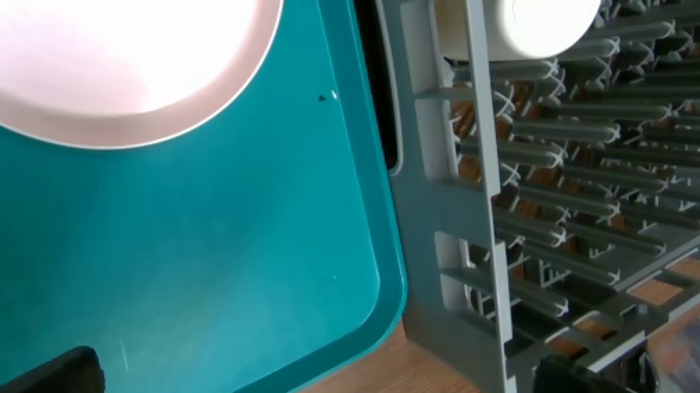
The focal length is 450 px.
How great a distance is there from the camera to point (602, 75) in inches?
14.50

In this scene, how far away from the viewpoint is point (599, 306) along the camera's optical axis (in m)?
0.374

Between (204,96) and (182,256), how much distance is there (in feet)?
0.320

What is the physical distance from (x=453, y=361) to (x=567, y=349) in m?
0.097

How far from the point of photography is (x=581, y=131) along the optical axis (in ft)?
1.017

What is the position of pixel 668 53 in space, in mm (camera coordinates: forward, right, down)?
(416, 278, -125)

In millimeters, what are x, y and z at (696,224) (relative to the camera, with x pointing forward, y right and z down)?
(379, 278, 23)

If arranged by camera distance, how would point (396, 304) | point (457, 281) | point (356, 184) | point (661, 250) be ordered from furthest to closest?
point (661, 250), point (396, 304), point (356, 184), point (457, 281)

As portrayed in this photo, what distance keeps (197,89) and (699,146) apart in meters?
0.417

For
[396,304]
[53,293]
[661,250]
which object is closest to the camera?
[53,293]

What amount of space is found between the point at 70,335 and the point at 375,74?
0.244m

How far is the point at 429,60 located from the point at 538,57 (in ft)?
0.180

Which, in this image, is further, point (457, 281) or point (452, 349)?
point (452, 349)

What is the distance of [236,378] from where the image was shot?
304 millimetres

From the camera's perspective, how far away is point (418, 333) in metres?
0.356

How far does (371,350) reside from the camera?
338 mm

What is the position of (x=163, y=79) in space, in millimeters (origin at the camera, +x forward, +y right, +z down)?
(242, -102, -64)

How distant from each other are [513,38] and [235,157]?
166mm

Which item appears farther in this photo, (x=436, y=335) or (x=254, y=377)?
(x=436, y=335)

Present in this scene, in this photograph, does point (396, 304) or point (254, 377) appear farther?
point (396, 304)

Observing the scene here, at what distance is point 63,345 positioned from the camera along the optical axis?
24.7 centimetres

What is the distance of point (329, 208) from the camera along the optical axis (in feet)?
1.026

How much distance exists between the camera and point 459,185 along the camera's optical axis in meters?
0.261
